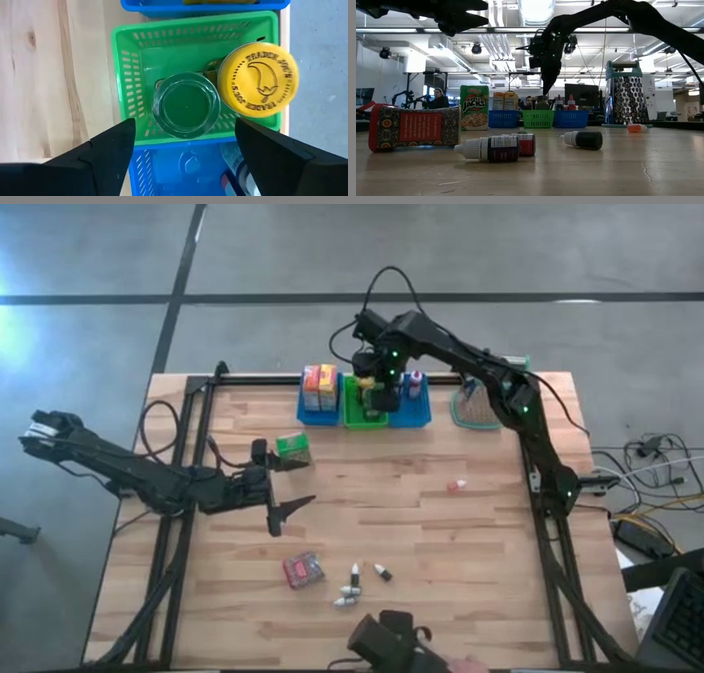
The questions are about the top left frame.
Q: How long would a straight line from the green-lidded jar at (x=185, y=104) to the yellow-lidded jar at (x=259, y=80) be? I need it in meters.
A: ~0.049 meters
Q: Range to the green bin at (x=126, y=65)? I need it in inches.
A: ~7.0 inches
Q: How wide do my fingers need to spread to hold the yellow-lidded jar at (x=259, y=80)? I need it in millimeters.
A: ~51 millimeters
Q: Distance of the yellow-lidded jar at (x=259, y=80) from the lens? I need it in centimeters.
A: ~11.2 centimeters
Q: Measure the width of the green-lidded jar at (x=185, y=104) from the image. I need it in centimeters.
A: ~4.4 centimeters
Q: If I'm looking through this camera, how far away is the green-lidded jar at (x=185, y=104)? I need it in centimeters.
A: ~11.5 centimeters
